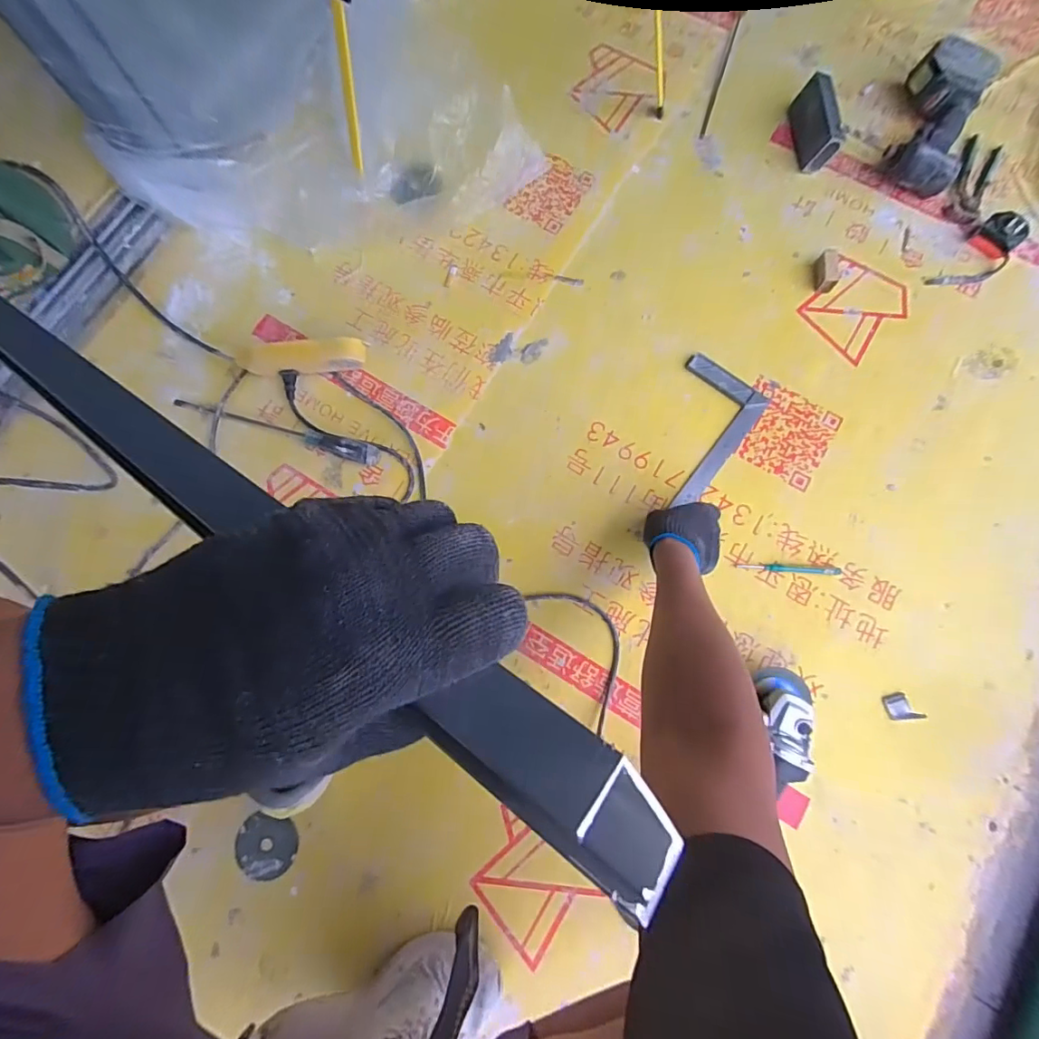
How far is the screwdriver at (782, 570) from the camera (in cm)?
74.2
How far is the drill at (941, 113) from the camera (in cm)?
82.9
